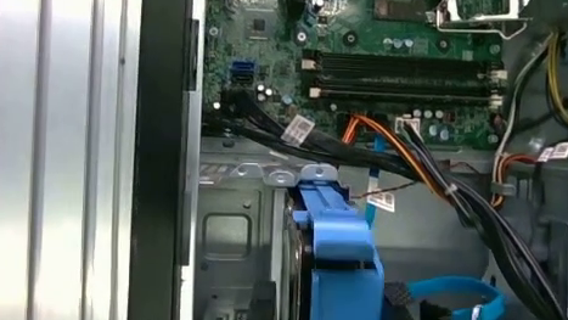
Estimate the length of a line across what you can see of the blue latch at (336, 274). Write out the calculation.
Real size ≈ 1.8 cm
Endpoints: (311, 277), (382, 270)
Size in the image = √((382 - 311)² + (277 - 270)²) = 71 px
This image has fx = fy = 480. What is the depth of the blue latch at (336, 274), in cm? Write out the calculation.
Distance from the camera = focal length · real size / size in the image = 480 · 1.8 / 71 = 12.2 cm
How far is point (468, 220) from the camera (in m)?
0.32
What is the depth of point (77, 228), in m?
0.37
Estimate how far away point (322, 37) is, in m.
0.37
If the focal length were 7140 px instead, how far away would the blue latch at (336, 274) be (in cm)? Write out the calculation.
Distance from the camera = focal length · real size / size in the image = 7140 · 1.8 / 71 = 181.0 cm
